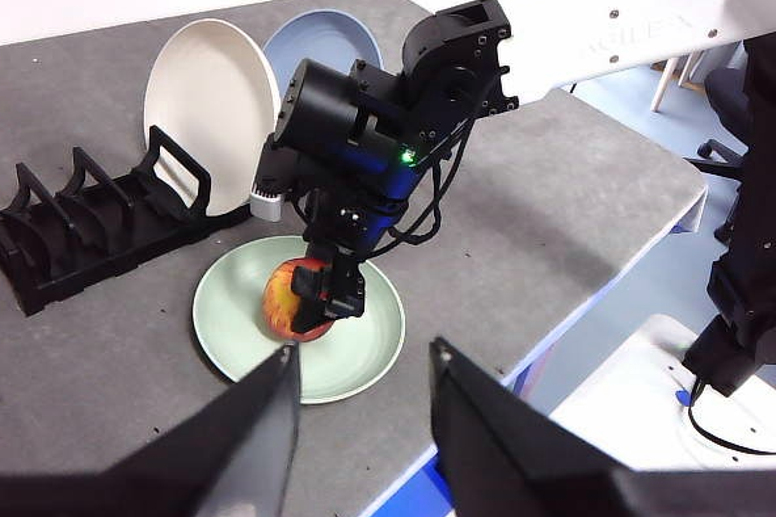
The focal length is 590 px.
- From the jaws, how far left or right is the apple (millimetres)? Use a full sentence.
- The off-center distance of the apple from the gripper centerline is 73 mm left.
- Quick one: lateral offset from the jaws to the green plate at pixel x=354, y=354 (millimetres)? Use a full sentence.
- I need to move sideways to line up with the green plate, and the move is 12 mm left.
- Guess how far the green plate is from the lens. (Unit: millimetres) Use a full sentence.
- The green plate sits 558 mm from the camera.
- Forward distance along the approach axis, fingertips to the apple (millimetres)? Use a full sentence.
- In the pointing direction, the distance still to close between the jaws and the apple is 353 mm.
